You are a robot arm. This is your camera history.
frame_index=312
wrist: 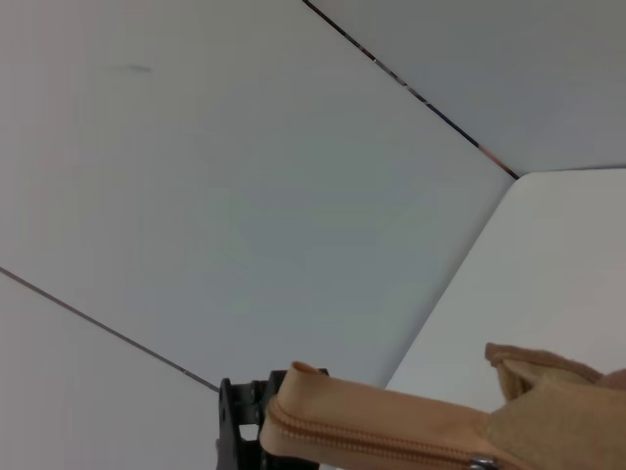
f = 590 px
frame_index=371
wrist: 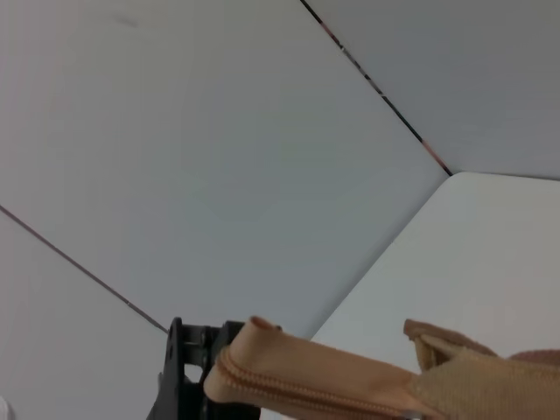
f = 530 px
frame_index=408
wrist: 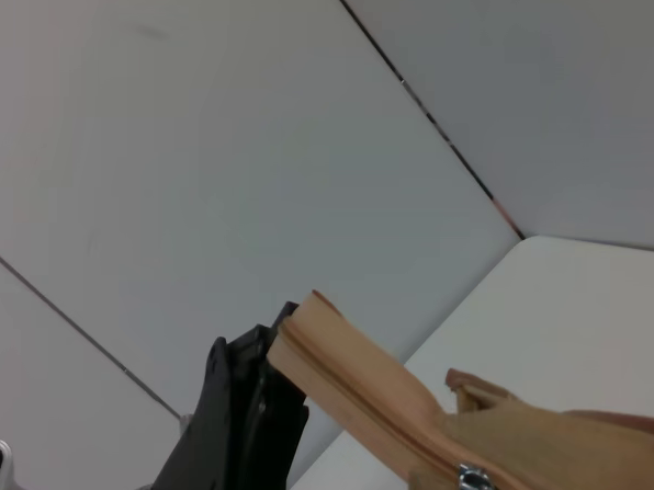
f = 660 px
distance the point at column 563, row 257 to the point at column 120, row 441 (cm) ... 46.9
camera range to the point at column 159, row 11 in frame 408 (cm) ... 61.0
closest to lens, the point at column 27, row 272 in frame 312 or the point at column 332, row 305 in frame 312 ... point at column 27, row 272 in frame 312
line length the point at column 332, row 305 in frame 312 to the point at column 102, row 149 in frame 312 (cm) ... 29.5
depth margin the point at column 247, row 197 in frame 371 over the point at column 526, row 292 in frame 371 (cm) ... 15.6
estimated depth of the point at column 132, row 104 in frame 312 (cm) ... 59.4
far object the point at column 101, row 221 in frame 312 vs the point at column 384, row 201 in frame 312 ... point at column 384, row 201 in frame 312
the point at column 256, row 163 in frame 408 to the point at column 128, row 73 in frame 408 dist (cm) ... 14.1
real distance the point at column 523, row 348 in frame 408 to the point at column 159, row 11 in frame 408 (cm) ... 45.1
